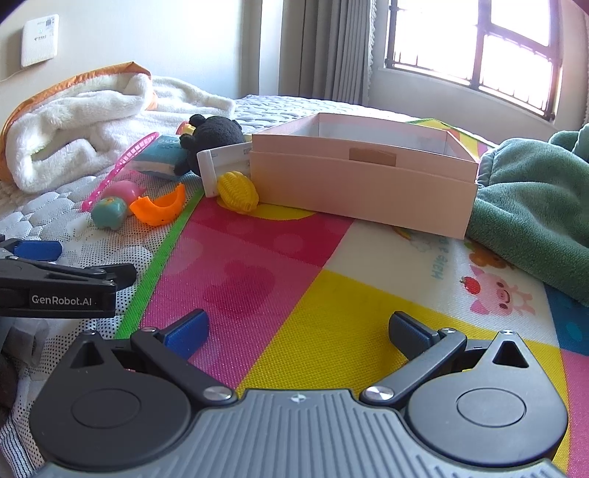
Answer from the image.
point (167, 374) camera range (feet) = 0.2
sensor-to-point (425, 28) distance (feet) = 4.6
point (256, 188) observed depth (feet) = 0.8
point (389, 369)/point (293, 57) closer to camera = point (389, 369)
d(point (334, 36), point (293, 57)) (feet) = 1.1
